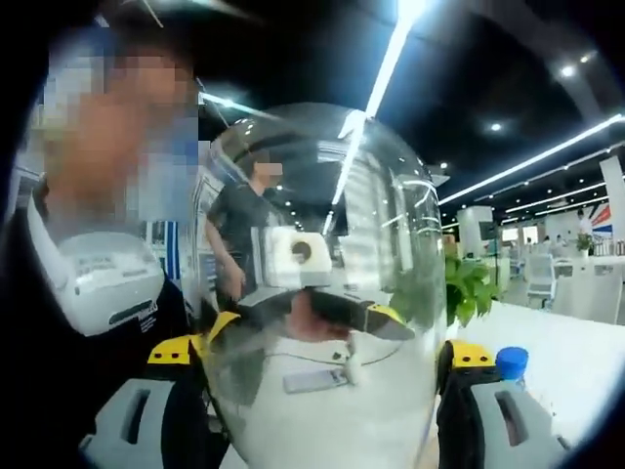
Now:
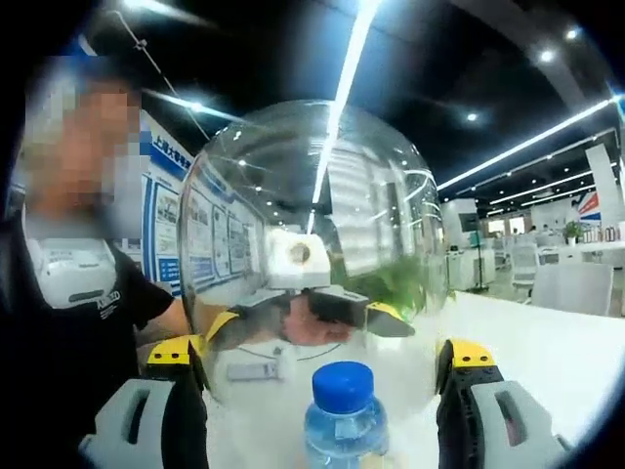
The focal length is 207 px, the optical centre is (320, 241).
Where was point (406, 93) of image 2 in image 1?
[436, 99]
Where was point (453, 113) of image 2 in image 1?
[478, 122]
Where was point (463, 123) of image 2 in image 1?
[486, 132]
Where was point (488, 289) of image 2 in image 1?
[503, 298]
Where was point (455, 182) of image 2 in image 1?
[474, 189]
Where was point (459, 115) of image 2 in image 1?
[483, 124]
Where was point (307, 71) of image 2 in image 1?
[340, 73]
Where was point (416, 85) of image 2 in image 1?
[445, 93]
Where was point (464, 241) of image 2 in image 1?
[481, 249]
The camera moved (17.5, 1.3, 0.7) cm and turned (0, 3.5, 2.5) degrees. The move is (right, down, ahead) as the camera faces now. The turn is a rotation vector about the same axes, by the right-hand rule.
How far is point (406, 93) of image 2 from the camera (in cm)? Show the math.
Same point in image 1: (436, 99)
Lens distortion: too large to triangulate
Depth by eye ≈ 185.4 cm
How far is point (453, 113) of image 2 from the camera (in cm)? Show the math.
Same point in image 1: (478, 122)
Lens distortion: too large to triangulate
Depth by eye ≈ 198.8 cm
